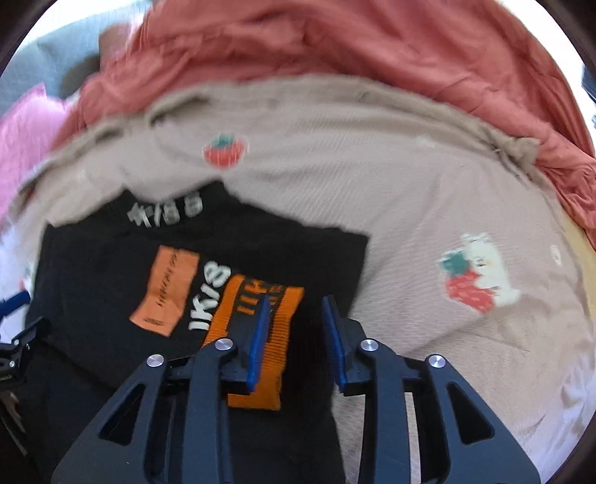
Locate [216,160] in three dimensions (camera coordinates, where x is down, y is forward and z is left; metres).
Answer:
(-0.099, 0.247, 0.094)

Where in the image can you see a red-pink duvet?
[335,48]

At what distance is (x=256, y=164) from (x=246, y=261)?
12.3cm

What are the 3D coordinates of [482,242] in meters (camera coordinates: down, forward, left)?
(-0.002, 0.174, -0.188)

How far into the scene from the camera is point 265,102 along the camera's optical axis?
315 mm

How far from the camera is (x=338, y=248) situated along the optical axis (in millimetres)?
171

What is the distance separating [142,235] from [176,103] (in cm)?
26.9

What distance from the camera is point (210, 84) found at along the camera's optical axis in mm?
317

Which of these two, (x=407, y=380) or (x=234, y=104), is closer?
(x=407, y=380)

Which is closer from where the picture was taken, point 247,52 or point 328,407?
point 328,407

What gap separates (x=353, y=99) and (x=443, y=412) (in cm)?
37.7

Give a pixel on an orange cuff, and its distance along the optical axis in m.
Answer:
(279, 342), 0.125 m

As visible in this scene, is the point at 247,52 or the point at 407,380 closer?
the point at 407,380

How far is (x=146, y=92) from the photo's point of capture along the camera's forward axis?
30.5 centimetres

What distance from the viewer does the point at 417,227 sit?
0.19 metres

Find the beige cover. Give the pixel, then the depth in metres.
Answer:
[447, 193], 0.214 metres

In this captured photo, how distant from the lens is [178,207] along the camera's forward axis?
0.646ft

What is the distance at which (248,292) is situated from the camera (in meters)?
0.15

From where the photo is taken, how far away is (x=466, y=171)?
23.9 centimetres

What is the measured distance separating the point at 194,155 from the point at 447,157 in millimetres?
344
